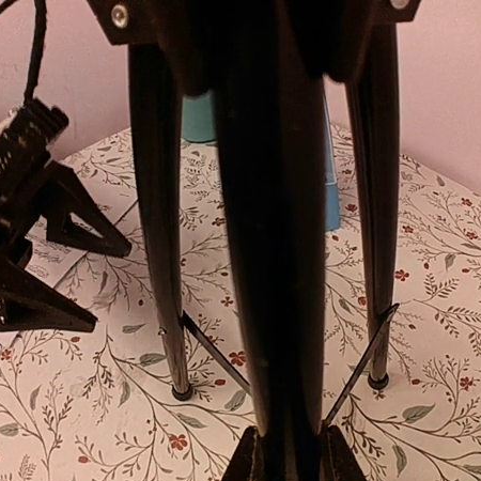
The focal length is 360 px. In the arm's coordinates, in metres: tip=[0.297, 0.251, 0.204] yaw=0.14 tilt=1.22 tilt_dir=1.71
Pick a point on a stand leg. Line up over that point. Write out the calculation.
Stand leg: pixel (373, 95)
Where the gripper would land: (292, 440)
Gap right in the picture ≈ 0.020 m
Gap up in the picture ≈ 0.049 m
Picture right, in the arm's axes = (cos(yaw), sin(yaw)) = (cos(0.14), sin(0.14)) = (0.990, 0.140)
Picture up, in the arm's axes = (-sin(yaw), cos(yaw)) = (-0.140, 0.990)
Move = gap right * picture right + gap up * picture up = 0.020 * (0.990, 0.140) + 0.049 * (-0.140, 0.990) = (0.013, 0.051) m
Goal = tip + move = (0.297, 0.251) + (0.013, 0.051) = (0.310, 0.302) m
Distance to move = sqrt(0.013^2 + 0.051^2) = 0.053 m
Lined up to begin with (within 0.02 m)? 0.053 >= 0.02, so no
